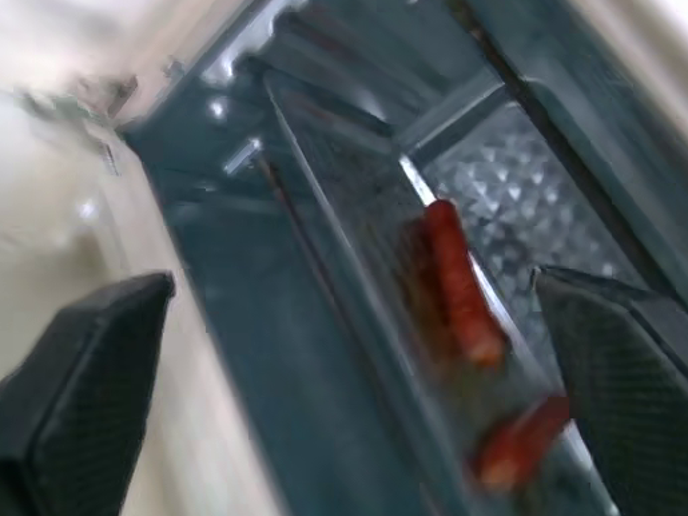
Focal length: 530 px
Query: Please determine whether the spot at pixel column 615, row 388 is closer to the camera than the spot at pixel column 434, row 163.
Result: yes
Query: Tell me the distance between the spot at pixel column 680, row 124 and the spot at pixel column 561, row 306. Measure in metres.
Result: 0.075 metres
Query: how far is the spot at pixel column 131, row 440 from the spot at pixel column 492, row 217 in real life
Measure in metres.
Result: 0.418 metres
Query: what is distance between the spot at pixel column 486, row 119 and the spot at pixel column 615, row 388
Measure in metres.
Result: 0.413 metres
